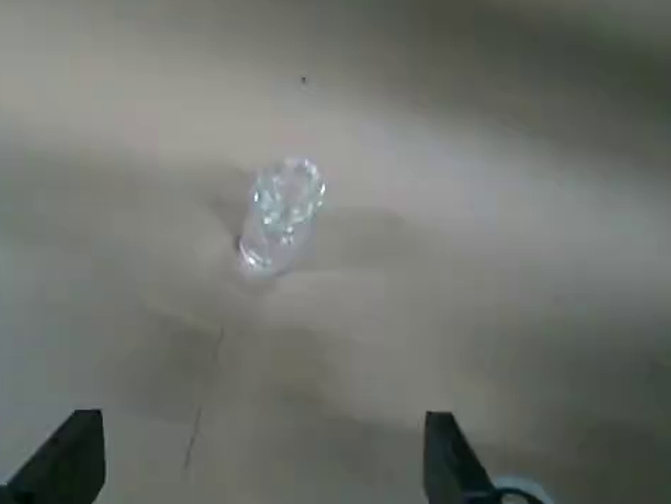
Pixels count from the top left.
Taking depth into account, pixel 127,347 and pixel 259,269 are 7 centimetres apart.
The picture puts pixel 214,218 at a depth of 26 centimetres.
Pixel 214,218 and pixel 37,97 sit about 11 centimetres from each other.
